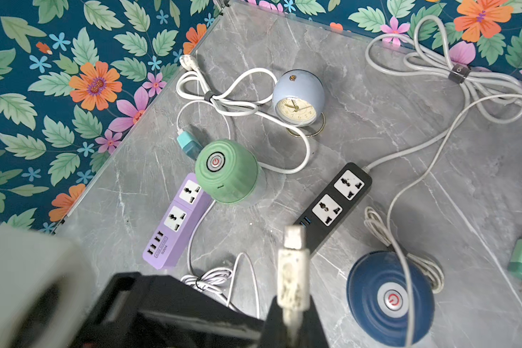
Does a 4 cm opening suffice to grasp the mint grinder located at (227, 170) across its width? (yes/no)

No

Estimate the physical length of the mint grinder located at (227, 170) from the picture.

11.9 cm

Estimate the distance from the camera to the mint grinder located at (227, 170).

33.5 cm

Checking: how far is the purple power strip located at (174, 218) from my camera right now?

42.3 cm

